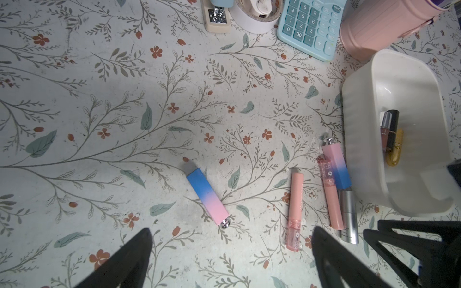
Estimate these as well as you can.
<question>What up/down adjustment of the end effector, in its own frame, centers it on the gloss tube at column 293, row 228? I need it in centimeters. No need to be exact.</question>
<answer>Move 12 centimeters down.</answer>
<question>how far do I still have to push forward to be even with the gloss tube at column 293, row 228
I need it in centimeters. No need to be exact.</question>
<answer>9 centimeters or so.</answer>
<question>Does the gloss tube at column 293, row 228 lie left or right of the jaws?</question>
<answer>Right, I think.</answer>
